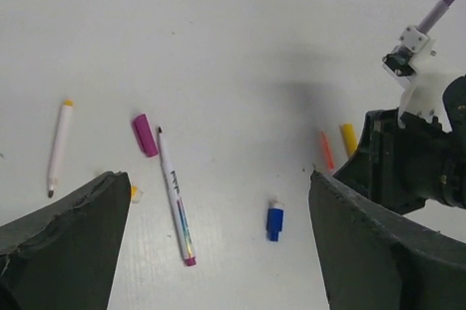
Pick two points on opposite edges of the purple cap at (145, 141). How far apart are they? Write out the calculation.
Actual span ≈ 4.2 cm
Endpoints: (137, 115), (151, 157)
Span in the image = √((151 - 137)² + (157 - 115)²) = 44 px
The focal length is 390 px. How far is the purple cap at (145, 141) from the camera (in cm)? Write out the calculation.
Depth = focal length · actual span / span in the image = 390 · 4.2 / 44 = 37.2 cm
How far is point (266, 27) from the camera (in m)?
0.479
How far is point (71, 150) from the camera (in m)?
0.351
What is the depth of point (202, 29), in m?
0.440
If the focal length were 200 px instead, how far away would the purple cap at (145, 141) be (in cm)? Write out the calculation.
Depth = focal length · actual span / span in the image = 200 · 4.2 / 44 = 19.1 cm
